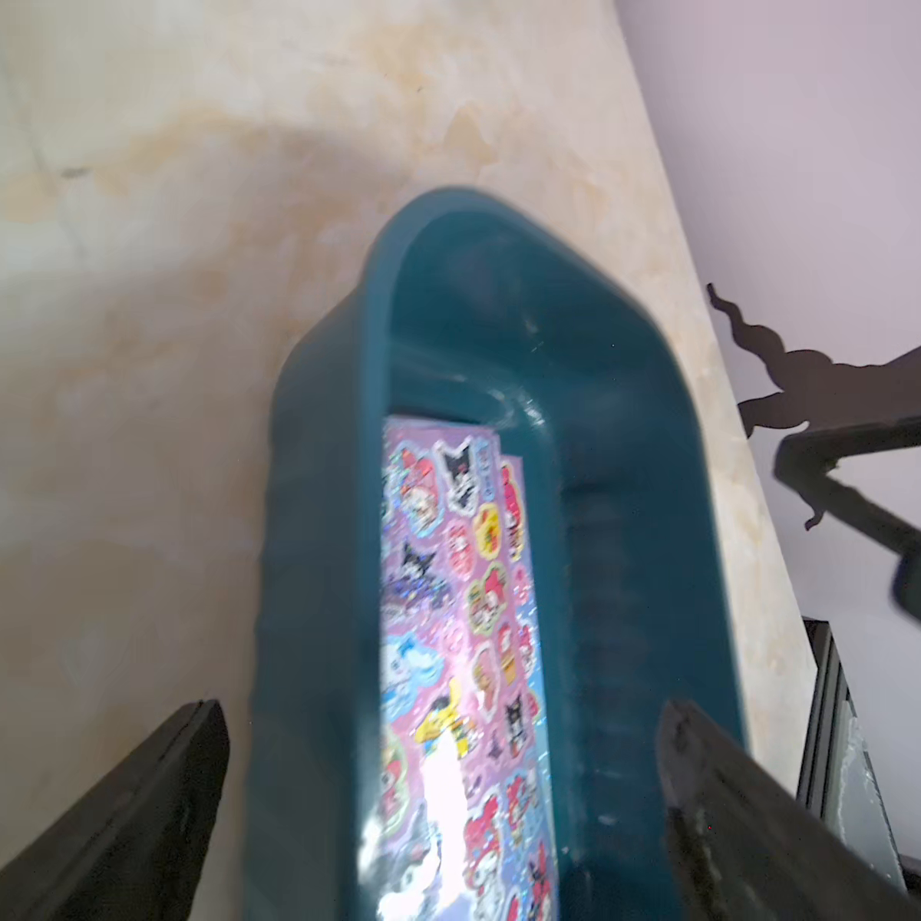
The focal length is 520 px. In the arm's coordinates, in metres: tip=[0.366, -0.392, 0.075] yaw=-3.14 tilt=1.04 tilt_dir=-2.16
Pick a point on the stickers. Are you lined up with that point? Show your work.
Stickers: at (441, 595)
Going straight down, the gripper lands at: (285, 704)
Error right in the image: about 0.046 m
Error up in the image: about 0.027 m
Image right, in the arm's axes = (cos(yaw), sin(yaw)) = (cos(-3.14), sin(-3.14)) = (-1.000, -0.002)
Image up, in the arm's axes = (-sin(yaw), cos(yaw)) = (0.002, -1.000)
Move = error right * image right + error up * image up = 0.046 * (-1.000, -0.002) + 0.027 * (0.002, -1.000) = (-0.046, -0.027) m
New position = tip + move = (0.366, -0.392) + (-0.046, -0.027) = (0.320, -0.419) m
Length of the move = sqrt((-0.046)^2 + (-0.027)^2) = 0.053 m
Lined up (within 0.02 m)? 0.053 >= 0.02, so no
